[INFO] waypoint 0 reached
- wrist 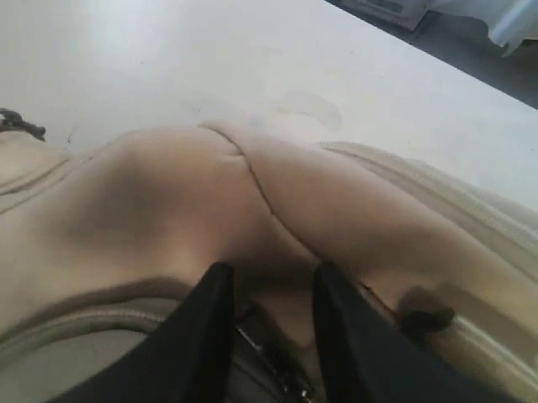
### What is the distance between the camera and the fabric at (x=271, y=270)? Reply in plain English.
Maybe 4.9in.

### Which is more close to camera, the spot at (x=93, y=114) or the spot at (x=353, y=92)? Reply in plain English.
The spot at (x=93, y=114) is closer to the camera.

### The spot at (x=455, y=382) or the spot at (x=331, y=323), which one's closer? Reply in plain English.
That would be the spot at (x=455, y=382).

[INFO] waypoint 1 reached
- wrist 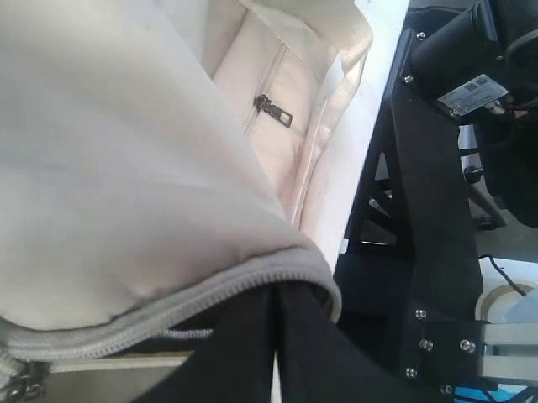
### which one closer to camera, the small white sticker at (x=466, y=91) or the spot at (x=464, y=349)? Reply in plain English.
The spot at (x=464, y=349) is the nearer one.

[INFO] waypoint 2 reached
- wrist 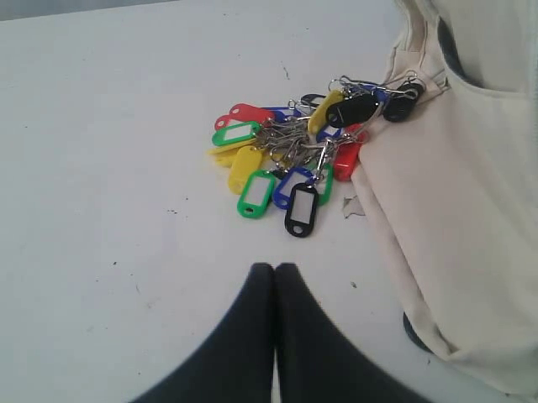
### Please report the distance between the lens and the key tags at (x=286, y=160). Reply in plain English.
13.8in, roughly.

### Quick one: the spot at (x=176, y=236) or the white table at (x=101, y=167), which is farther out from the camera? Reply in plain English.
It's the white table at (x=101, y=167).

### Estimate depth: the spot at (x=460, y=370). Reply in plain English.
The camera is 8.8in from the spot at (x=460, y=370).

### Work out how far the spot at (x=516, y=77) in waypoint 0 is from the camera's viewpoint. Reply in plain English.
Depth: 58.2in.

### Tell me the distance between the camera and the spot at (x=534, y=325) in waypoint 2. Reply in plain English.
The camera is 7.7in from the spot at (x=534, y=325) in waypoint 2.

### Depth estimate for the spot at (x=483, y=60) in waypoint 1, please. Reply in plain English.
About 16.3in.

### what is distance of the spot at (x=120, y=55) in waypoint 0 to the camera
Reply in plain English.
About 13.6in from the camera.

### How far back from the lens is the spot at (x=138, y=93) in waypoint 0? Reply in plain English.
The spot at (x=138, y=93) in waypoint 0 sits about 12.9in away.

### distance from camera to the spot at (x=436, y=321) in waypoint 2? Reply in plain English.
Depth: 8.9in.

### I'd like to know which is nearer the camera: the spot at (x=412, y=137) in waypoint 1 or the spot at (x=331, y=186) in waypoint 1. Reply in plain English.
The spot at (x=331, y=186) in waypoint 1, it seems.

